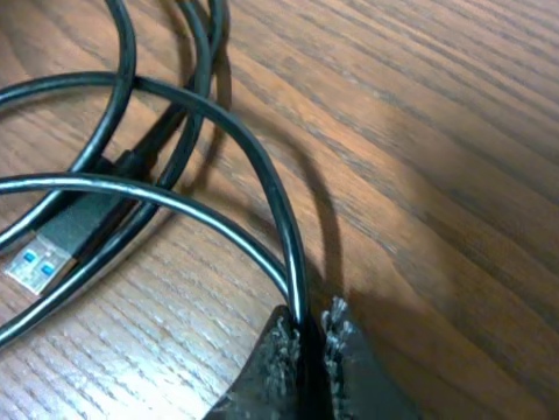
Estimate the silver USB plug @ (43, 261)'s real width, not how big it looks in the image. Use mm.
Approximately 15mm.

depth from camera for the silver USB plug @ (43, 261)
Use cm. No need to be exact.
Approximately 10cm.

